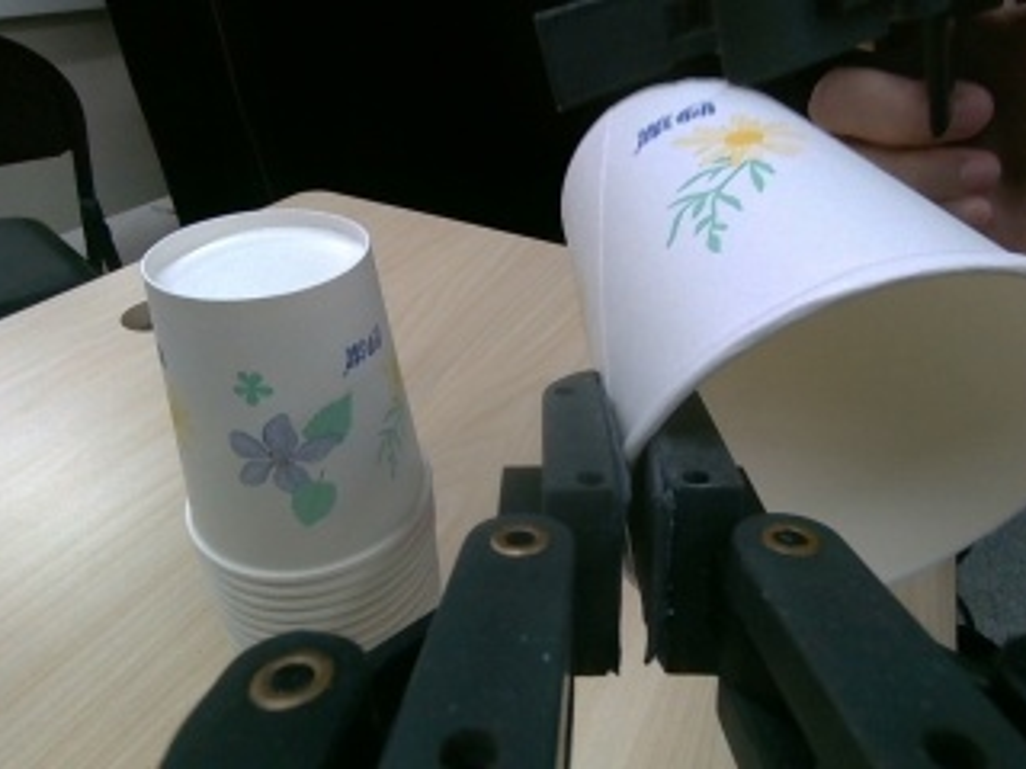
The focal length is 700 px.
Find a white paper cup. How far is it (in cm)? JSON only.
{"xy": [290, 414], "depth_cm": 16.6}
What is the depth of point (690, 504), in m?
0.08
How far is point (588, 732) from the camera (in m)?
0.26
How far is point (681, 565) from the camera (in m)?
0.08
